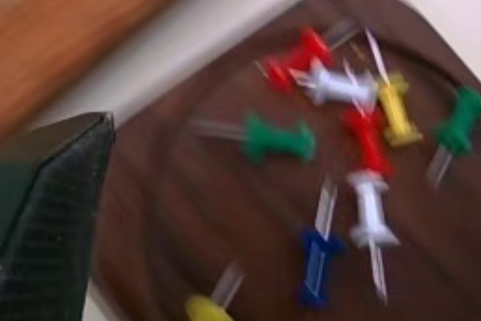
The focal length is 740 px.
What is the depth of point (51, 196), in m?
0.076
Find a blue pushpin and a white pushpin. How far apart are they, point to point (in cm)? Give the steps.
Blue pushpin: at (321, 249), depth ≈ 14.1 cm
White pushpin: at (371, 234), depth ≈ 14.5 cm
Difference in the image plane ≈ 1.0 cm
Depth difference = 14.5 - 14.1 = 0.4 cm
Straight-line distance = √(difference in the image plane² + depth difference²) = √(1.0² + 0.4²) = 1.1 cm
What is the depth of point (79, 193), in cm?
8.6
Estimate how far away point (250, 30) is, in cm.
15.4
